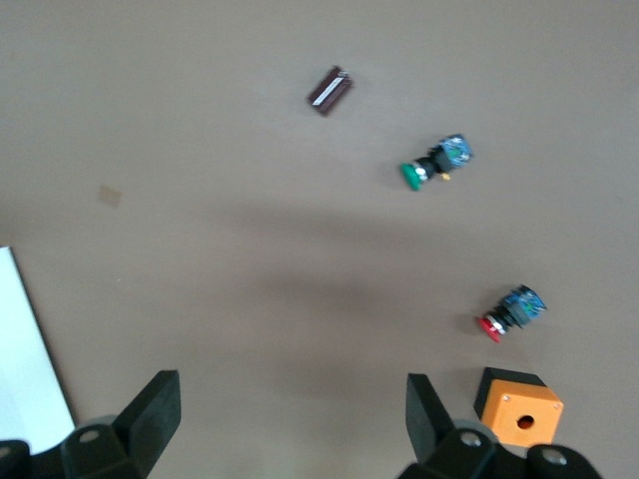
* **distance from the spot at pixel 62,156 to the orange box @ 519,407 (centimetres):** 67.3
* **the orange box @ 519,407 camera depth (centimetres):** 48.3
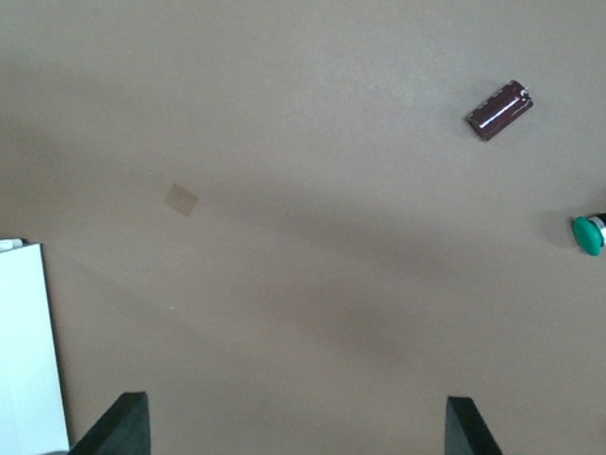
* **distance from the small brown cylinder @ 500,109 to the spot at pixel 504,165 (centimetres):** 5.7
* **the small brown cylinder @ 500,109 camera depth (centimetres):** 43.3
